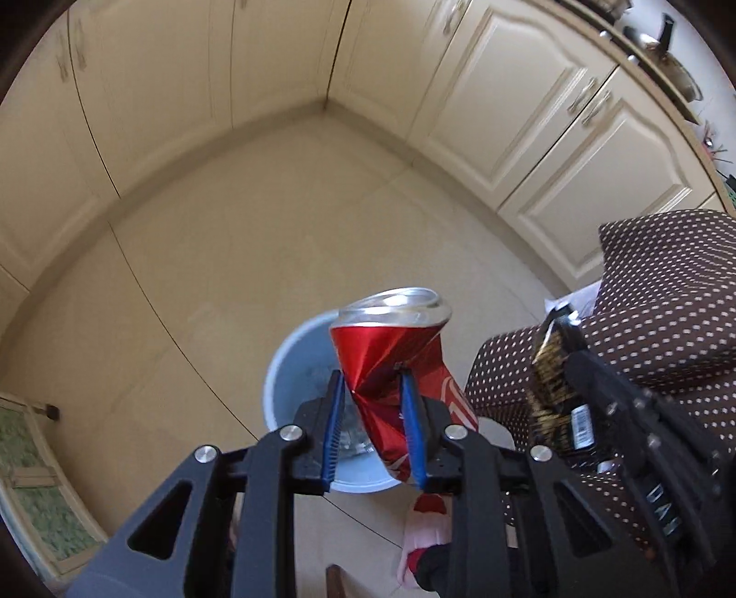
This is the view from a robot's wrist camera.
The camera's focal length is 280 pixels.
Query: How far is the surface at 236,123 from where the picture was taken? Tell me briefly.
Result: I'd say 706 mm.
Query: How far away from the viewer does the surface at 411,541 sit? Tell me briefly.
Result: That's 455 mm.
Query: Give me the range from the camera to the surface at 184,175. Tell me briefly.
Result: 694 mm.
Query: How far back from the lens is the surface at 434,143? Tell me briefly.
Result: Roughly 817 mm.
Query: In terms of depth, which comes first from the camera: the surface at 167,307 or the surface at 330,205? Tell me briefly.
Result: Should be the surface at 167,307.
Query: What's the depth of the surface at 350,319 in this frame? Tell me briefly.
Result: Its depth is about 127 mm.
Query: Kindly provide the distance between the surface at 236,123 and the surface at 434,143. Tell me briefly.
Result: Somewhere around 664 mm.
